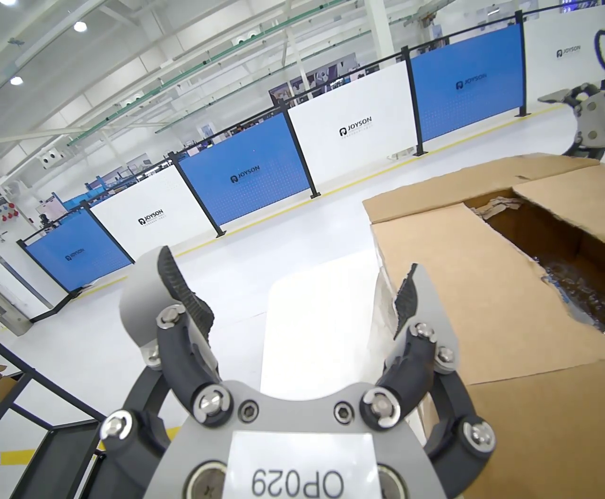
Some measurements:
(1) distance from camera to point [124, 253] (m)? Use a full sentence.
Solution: The distance from the camera to point [124, 253] is 3.327 m.
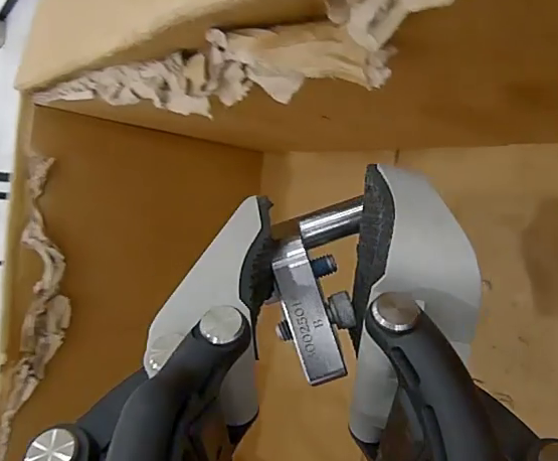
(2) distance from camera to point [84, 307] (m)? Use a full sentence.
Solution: The distance from the camera to point [84, 307] is 0.266 m.
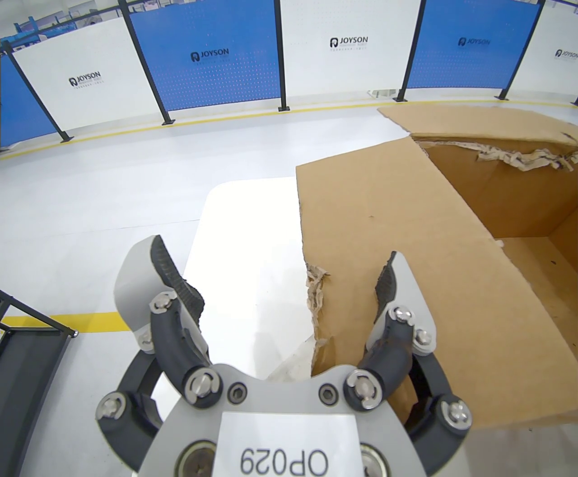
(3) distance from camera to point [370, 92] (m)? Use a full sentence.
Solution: The distance from the camera to point [370, 92] is 2.645 m.
